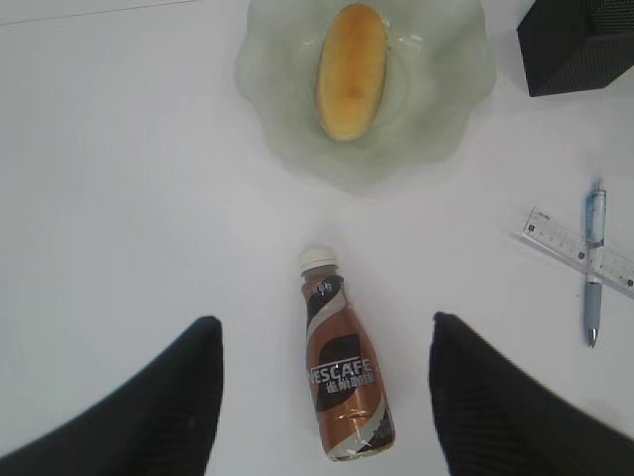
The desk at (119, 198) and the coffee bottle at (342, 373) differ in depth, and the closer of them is the coffee bottle.
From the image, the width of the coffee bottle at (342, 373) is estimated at 5.5 cm.
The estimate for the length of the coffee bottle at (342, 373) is 16.3 cm.
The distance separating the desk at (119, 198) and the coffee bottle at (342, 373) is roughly 25.9 cm.
